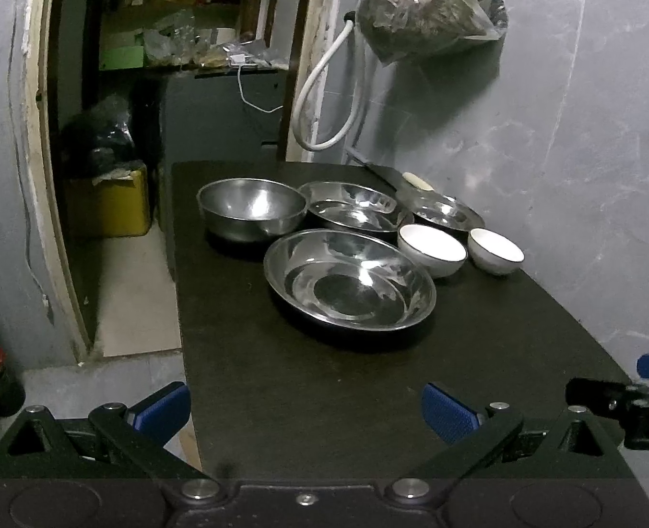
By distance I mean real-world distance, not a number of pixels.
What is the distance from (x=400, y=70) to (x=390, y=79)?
0.042 meters

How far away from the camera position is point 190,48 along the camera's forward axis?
65.10 inches

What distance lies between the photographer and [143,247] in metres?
1.653

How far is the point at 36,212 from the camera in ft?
2.354

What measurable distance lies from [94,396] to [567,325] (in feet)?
4.065

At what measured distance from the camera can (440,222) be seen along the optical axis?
58.1cm

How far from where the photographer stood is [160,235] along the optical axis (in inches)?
69.32

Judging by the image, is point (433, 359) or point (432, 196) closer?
point (433, 359)

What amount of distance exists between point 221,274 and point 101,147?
1552 mm

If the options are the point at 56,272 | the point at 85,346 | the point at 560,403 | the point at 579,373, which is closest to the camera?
the point at 560,403

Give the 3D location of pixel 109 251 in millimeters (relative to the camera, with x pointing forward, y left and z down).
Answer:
(1569, 1073, -81)

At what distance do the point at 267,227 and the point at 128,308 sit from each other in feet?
3.904

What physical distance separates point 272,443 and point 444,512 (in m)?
0.180

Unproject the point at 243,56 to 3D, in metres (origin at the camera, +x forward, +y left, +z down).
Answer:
(1.233, 0.307, -0.835)

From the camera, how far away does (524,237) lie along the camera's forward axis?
1.625ft

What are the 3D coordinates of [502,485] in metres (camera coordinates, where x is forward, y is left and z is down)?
(0.050, -0.033, 0.039)

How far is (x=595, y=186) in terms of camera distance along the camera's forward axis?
373 mm

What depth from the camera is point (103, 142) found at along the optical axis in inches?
56.09

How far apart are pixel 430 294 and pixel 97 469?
30.4cm

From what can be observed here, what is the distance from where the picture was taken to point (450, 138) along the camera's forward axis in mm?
625

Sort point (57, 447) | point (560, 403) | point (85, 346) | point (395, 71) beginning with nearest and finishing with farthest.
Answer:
point (57, 447) → point (560, 403) → point (395, 71) → point (85, 346)

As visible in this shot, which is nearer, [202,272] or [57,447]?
[57,447]

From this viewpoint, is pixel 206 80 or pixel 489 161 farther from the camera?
pixel 206 80
